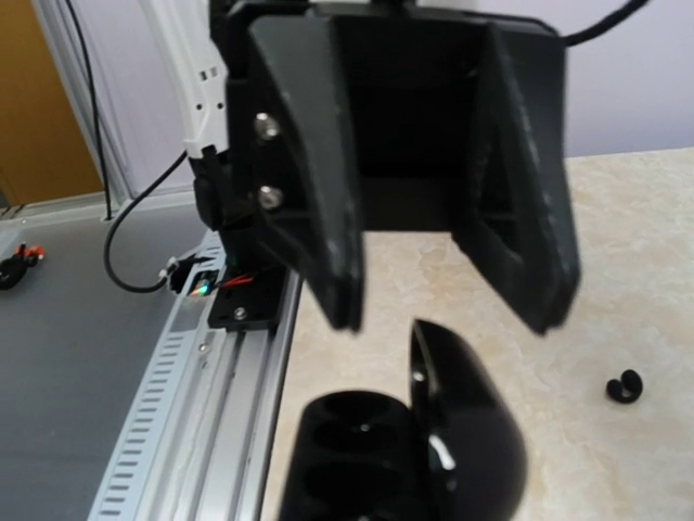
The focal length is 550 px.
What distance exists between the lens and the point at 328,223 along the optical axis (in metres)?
0.098

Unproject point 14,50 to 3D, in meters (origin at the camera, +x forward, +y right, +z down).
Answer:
(1.193, -0.804, -0.517)

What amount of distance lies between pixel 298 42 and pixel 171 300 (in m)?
0.483

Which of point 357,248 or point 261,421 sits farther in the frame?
point 261,421

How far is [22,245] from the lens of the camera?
27.56 inches

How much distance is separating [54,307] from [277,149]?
0.554m

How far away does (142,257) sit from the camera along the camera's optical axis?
0.650 meters

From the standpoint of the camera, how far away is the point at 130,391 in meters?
0.466

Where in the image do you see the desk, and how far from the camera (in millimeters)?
(652, 239), 514 millimeters

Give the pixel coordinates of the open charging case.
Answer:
[435, 434]

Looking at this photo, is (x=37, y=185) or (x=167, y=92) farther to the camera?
(x=37, y=185)

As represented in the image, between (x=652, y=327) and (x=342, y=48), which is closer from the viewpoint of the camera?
(x=342, y=48)

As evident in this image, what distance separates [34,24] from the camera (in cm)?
115.0

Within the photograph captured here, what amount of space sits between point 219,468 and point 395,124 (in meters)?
0.319

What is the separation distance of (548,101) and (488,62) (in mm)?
23

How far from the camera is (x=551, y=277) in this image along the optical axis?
9.9 cm

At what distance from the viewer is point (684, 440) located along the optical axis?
0.336 m

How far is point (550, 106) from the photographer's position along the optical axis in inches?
4.73

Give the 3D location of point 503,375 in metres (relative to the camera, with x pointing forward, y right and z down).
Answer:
(0.416, 0.126, 0.089)
